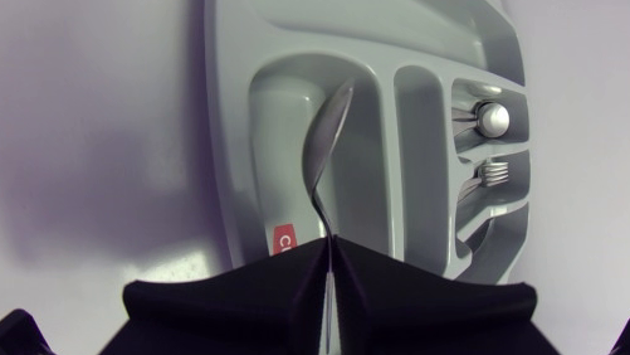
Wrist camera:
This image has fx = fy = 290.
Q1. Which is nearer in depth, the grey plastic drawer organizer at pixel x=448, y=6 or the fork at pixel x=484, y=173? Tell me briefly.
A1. The grey plastic drawer organizer is closer.

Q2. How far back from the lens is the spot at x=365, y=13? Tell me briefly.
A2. 16.2 cm from the camera.

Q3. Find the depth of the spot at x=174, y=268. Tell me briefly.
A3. About 10.5 cm.

